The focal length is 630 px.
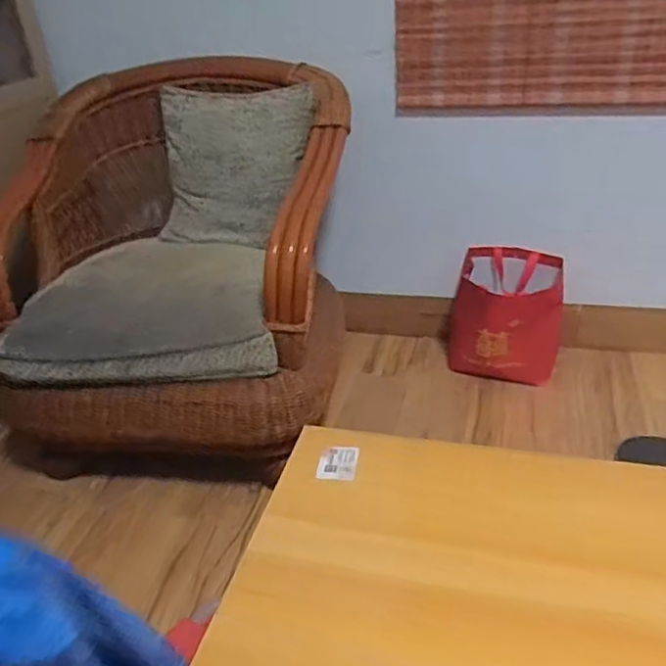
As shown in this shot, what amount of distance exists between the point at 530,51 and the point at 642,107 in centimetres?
29.7

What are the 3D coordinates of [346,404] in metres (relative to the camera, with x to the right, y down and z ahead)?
(0.036, 0.198, 1.717)

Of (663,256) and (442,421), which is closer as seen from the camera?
(442,421)

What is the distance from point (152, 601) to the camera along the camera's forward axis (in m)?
1.236

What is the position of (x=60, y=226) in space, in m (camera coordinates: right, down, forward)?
(-0.686, -0.267, 1.573)

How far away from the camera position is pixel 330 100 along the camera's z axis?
150.2 centimetres

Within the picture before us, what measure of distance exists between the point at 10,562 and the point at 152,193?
61.28 inches

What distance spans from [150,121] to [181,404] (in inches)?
34.47

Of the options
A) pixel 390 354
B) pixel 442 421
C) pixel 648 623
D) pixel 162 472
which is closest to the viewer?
pixel 648 623

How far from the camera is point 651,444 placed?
3.339 feet

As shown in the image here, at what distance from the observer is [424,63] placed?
62.60 inches

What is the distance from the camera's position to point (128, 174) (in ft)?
5.650

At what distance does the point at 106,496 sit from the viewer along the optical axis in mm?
1454

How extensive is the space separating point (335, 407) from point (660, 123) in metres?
1.317

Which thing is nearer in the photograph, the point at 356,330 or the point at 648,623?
the point at 648,623

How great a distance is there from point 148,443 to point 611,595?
3.102ft

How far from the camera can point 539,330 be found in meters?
1.669

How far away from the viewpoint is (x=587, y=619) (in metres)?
0.738

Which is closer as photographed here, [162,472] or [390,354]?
[162,472]

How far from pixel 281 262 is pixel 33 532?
2.766 ft

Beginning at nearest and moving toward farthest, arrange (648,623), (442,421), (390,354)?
(648,623), (442,421), (390,354)

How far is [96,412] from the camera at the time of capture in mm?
1303

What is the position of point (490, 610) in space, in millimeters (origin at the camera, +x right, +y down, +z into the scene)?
(191, 337, 760)
